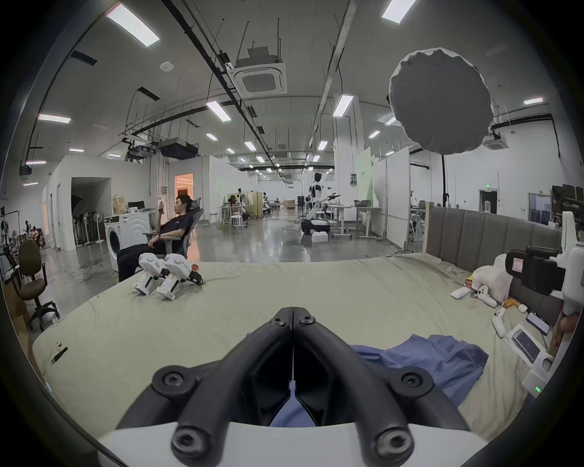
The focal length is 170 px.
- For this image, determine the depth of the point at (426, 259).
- 35.5 inches
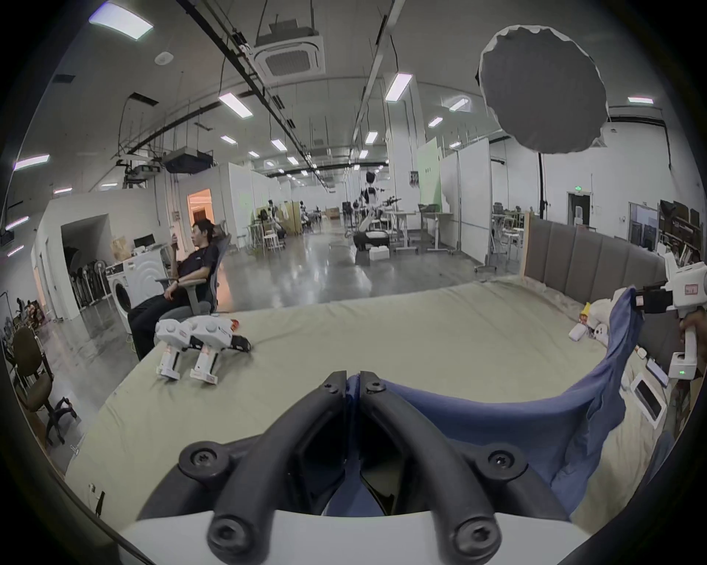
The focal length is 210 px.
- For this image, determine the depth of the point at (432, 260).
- 126.5 inches
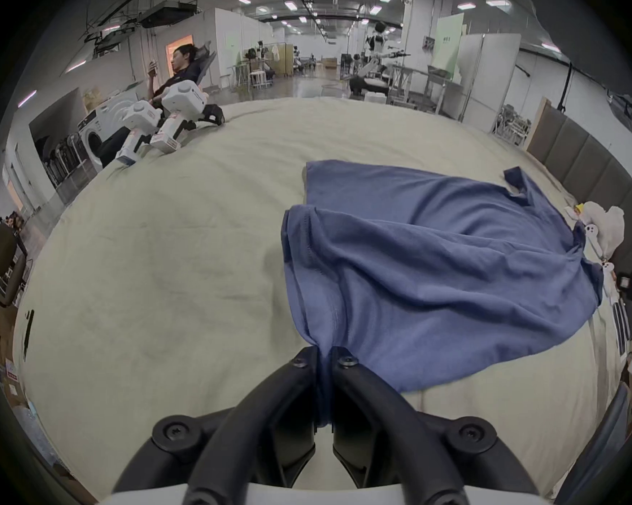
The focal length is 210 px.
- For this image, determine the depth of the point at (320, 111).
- 20.5 inches
